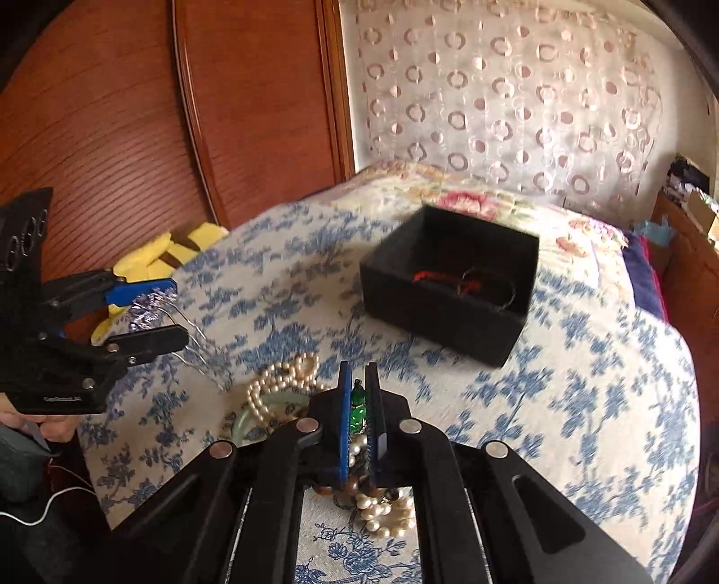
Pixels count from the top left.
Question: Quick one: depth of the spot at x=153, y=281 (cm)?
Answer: The spot at x=153, y=281 appears at a camera distance of 16.6 cm.

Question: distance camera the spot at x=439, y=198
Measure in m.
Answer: In camera coordinates, the spot at x=439, y=198 has a depth of 1.098 m.

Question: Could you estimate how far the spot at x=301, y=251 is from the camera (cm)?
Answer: The distance between the lens and the spot at x=301, y=251 is 33.6 cm.

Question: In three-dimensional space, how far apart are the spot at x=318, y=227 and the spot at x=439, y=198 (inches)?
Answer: The direct distance between the spot at x=318, y=227 and the spot at x=439, y=198 works out to 35.2 in.

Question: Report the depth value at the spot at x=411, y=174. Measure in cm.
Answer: From the viewpoint of this photo, the spot at x=411, y=174 is 124.7 cm away.

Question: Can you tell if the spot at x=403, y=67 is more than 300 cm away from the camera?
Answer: No

